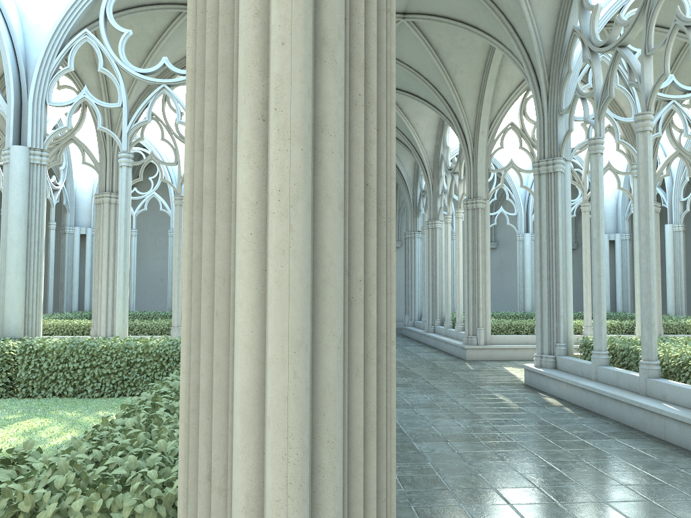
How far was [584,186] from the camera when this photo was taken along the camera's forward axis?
620 inches

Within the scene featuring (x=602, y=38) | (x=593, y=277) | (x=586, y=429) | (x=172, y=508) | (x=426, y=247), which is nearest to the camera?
(x=172, y=508)

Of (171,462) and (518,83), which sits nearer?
(171,462)

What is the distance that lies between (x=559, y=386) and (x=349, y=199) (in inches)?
343

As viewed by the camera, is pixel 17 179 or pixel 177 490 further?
pixel 17 179

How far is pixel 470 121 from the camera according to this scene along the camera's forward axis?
15.2 m

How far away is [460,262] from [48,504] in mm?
15284

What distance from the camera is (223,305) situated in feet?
6.08

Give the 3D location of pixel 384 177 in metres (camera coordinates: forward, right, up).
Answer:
(1.99, 0.13, 0.27)

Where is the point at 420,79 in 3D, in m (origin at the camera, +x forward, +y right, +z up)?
(15.54, 1.95, 4.67)

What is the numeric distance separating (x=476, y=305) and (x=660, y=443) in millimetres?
8442

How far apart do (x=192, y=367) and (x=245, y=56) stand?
0.98m

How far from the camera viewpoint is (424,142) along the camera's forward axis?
63.9 ft

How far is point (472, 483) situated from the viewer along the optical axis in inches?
207

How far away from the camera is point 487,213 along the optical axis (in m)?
15.4

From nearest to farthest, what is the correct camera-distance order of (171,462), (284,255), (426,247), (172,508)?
1. (284,255)
2. (172,508)
3. (171,462)
4. (426,247)

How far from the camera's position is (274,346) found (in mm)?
1678

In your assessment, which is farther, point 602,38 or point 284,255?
point 602,38

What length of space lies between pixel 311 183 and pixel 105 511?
157cm

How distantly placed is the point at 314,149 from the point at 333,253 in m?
0.32

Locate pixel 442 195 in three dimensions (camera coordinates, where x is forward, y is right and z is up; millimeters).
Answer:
(19331, 3128, 2038)

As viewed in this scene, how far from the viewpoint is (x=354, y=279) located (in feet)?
6.20

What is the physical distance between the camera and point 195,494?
6.18ft
